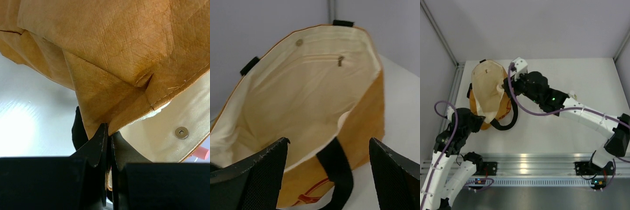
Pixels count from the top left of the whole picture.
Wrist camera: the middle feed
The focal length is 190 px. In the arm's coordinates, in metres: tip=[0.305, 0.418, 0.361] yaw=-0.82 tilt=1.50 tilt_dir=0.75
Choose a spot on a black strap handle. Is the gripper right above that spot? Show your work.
Black strap handle: at (334, 163)
Spot straight below the gripper: (330, 180)
Error right in the image ≈ 0.004 m
Error up in the image ≈ 0.014 m
Image right, in the arm's axes = (cos(yaw), sin(yaw)) = (cos(-0.82), sin(-0.82)) = (0.682, -0.731)
Image up, in the arm's axes = (-sin(yaw), cos(yaw)) = (0.731, 0.682)
Move = error right × image right + error up × image up = 0.004 × (0.682, -0.731) + 0.014 × (0.731, 0.682) = (0.013, 0.007) m
Goal = tip + move = (0.305, 0.418) + (0.013, 0.007) = (0.318, 0.425) m
Distance to move = √(0.013² + 0.007²) = 0.015 m
Lined up (within 0.02 m)? 0.015 < 0.02, so yes
